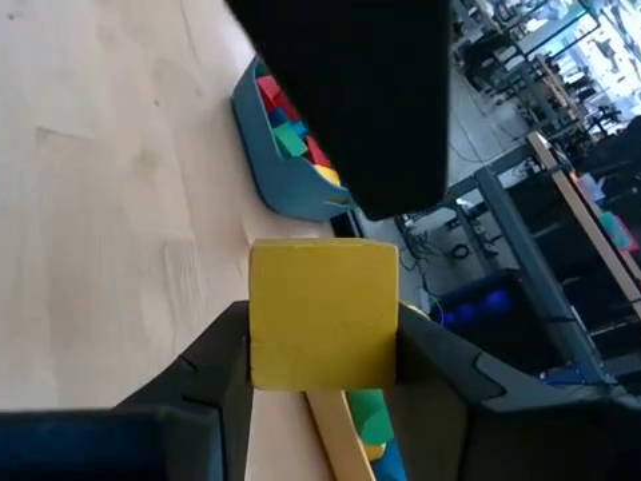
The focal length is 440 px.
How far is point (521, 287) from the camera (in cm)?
196.5
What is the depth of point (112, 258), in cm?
23.5
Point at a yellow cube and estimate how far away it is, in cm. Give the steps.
Location: (322, 314)
Opposite edges: (323, 239), (323, 390)
Size in pixels = 390 − 239 = 151 px
Actual size ≈ 3.0 cm
Depth = focal length × actual size / size in pixels = 440 × 3.0 / 151 = 8.7 cm
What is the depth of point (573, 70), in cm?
415.6
